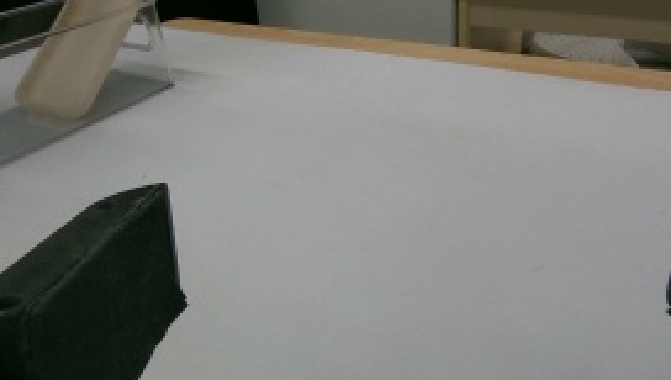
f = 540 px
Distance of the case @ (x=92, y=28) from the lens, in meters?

Maybe 0.404 meters.

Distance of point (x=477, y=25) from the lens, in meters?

Maybe 1.522 meters.

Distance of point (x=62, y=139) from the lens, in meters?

Maybe 0.398 meters.

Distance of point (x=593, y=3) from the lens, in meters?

Maybe 1.315 meters.

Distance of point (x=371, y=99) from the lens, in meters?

Maybe 0.402 meters.

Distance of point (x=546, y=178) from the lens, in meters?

Maybe 0.289 meters.

